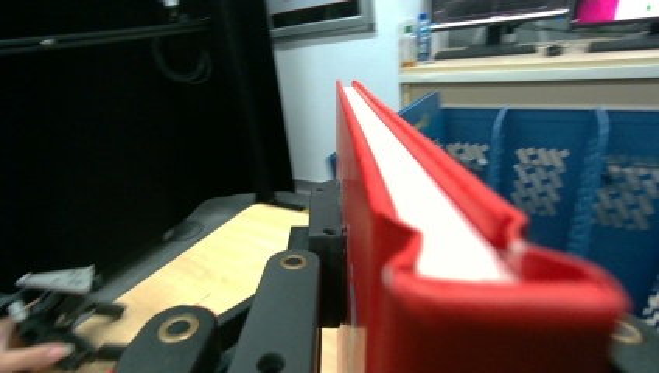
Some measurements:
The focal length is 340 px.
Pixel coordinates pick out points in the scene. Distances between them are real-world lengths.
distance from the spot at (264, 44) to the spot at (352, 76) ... 1.4 ft
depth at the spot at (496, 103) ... 4.5 ft
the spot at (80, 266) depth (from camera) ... 4.6 ft
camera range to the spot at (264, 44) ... 5.1 ft
